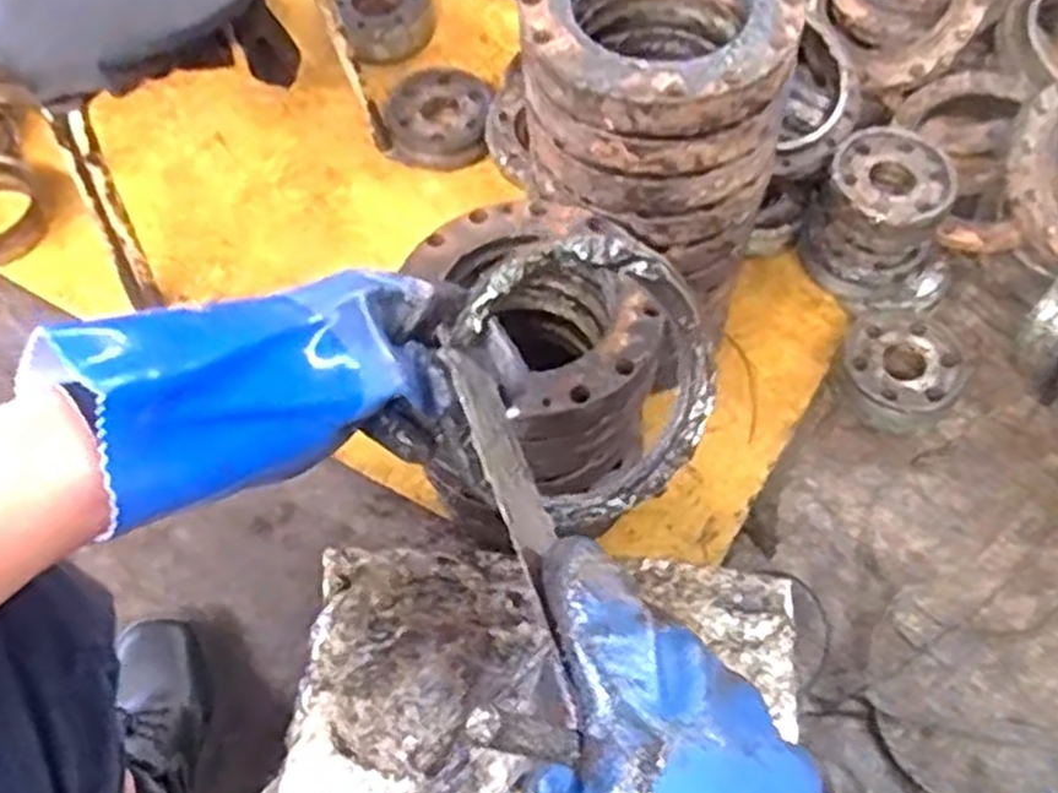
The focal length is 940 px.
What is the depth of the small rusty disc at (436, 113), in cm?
108.3
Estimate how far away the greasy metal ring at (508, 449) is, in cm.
50.8
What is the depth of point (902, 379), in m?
0.939
